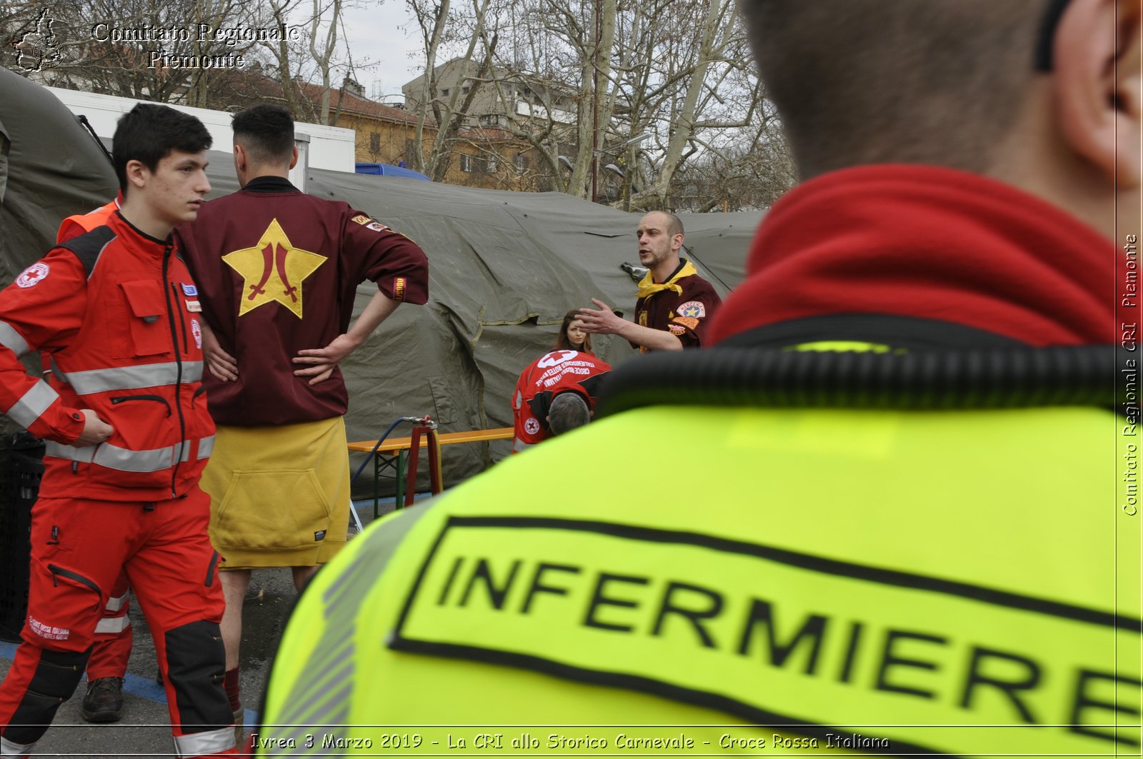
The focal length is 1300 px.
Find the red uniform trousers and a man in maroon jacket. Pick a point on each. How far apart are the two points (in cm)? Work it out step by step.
Red uniform trousers: at (112, 635), depth ≈ 385.1 cm
Man in maroon jacket: at (285, 357), depth ≈ 375.4 cm
Difference in the image plane ≈ 97.8 cm
Depth difference = 385.1 − 375.4 = 9.7 cm
Straight-line distance = √(difference in the image plane² + depth difference²) = √(97.8² + 9.7²) = 98.3 cm
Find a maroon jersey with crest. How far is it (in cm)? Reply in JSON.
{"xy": [287, 293], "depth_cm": 377.5}
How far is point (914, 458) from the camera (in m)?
1.57
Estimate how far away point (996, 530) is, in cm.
155.2
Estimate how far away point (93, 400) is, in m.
3.34
